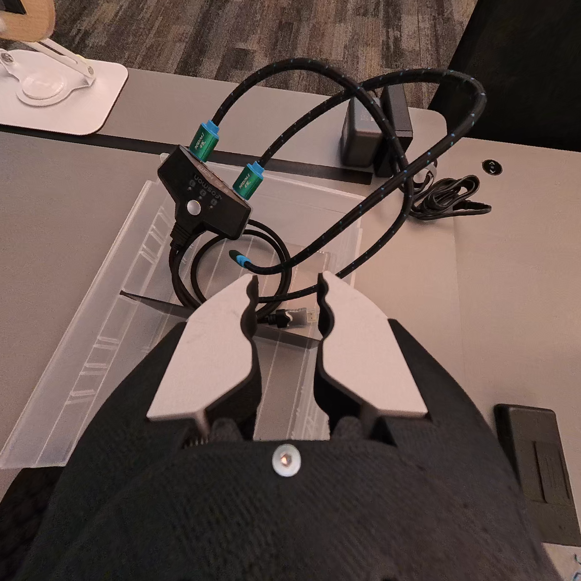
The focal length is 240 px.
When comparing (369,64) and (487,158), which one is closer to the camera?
(487,158)

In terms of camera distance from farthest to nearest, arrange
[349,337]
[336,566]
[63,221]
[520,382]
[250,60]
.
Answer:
1. [250,60]
2. [63,221]
3. [520,382]
4. [349,337]
5. [336,566]

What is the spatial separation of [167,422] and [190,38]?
2336 millimetres

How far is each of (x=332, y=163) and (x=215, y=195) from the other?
0.230 metres

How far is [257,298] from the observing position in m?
0.122

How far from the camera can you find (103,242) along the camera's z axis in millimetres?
327

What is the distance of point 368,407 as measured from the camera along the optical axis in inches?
2.52

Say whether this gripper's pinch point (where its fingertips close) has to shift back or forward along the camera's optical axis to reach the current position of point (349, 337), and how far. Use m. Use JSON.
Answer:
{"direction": "back", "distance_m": 0.059}

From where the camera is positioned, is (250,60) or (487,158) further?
(250,60)

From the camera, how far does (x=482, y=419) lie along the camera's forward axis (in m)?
0.061

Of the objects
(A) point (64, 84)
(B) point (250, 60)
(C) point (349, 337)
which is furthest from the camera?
(B) point (250, 60)

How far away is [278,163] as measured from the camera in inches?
14.89

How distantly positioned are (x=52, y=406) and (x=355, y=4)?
2723mm

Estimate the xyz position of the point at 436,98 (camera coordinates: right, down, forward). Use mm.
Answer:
(306, -402, 512)

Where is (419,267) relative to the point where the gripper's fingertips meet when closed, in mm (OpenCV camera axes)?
(177, -24, 187)

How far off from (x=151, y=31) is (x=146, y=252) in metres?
2.265

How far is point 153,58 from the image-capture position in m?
1.512

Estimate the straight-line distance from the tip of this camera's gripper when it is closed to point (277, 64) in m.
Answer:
0.165

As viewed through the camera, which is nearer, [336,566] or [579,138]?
[336,566]

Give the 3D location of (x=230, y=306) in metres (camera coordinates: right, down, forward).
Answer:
(-0.025, 0.007, 0.102)

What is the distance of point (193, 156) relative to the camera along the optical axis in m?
0.230

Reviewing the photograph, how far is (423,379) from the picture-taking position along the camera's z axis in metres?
0.071

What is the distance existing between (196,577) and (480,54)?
724 millimetres

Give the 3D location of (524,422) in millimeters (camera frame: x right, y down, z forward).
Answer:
(271, 154, 283)

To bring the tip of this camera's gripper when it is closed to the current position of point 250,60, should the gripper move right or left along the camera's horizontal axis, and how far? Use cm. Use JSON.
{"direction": "left", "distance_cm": 25.3}

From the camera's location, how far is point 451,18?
1722 mm

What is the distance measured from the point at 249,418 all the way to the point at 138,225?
0.226 metres
